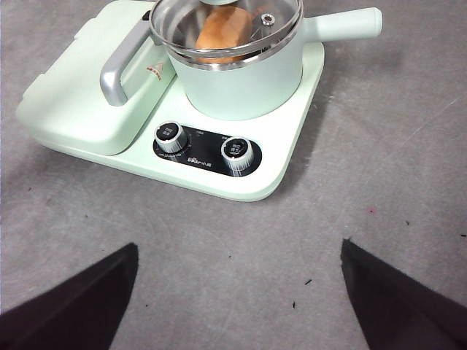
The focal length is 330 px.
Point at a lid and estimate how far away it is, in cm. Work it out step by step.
Pixel: (171, 22)
Edges: (153, 30), (289, 30)
Size in the image = 289 − 153 = 136 px
Physical size ≈ 14.3 cm
Distance = focal length × physical size ÷ size in the image = 330 × 14.3 ÷ 136 = 34.7 cm
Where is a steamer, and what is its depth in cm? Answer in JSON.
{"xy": [244, 80], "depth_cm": 34.1}
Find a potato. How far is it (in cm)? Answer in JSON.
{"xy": [222, 29], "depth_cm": 35.2}
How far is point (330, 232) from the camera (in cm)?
36.1
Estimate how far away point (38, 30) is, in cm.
67.8
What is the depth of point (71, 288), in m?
0.088
